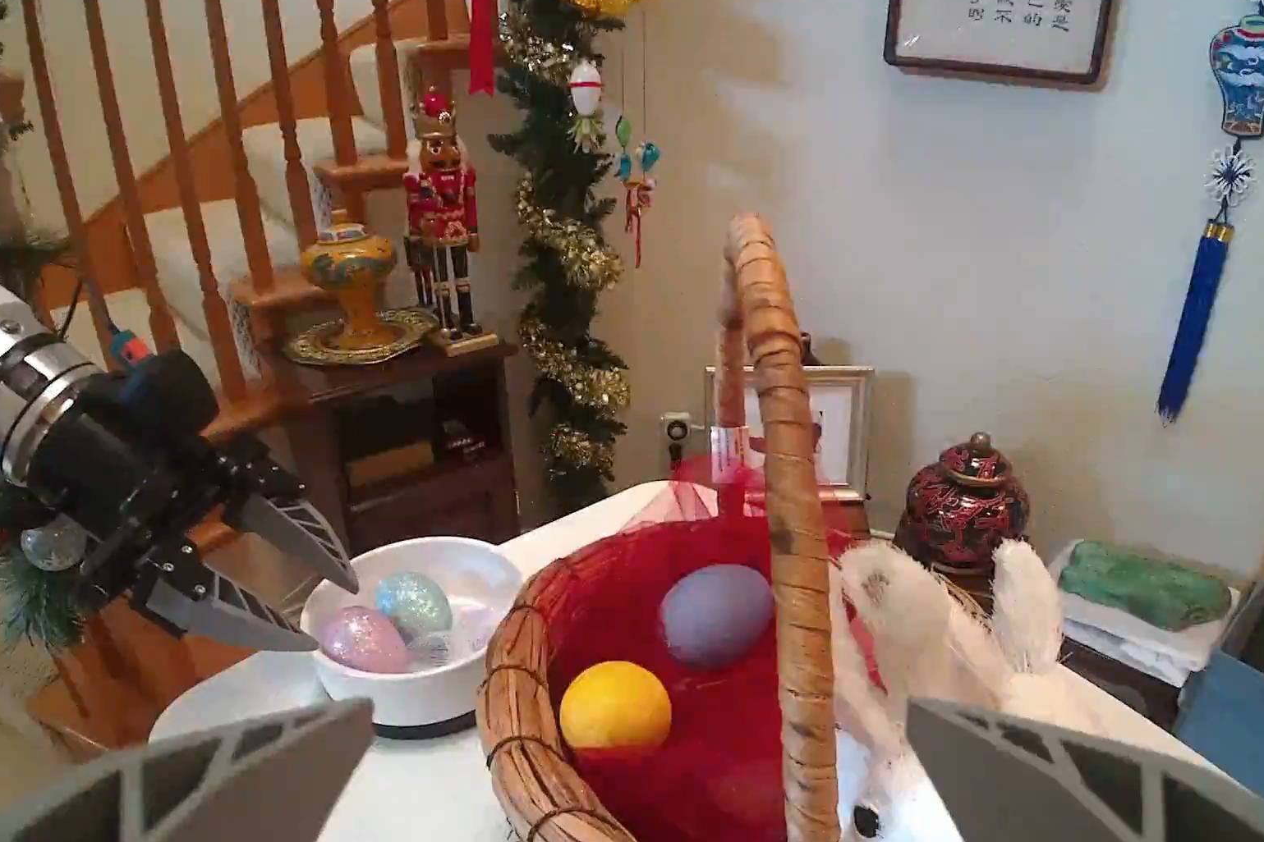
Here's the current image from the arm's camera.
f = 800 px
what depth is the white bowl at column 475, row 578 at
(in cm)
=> 53.4 cm
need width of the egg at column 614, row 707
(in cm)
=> 4.1 cm
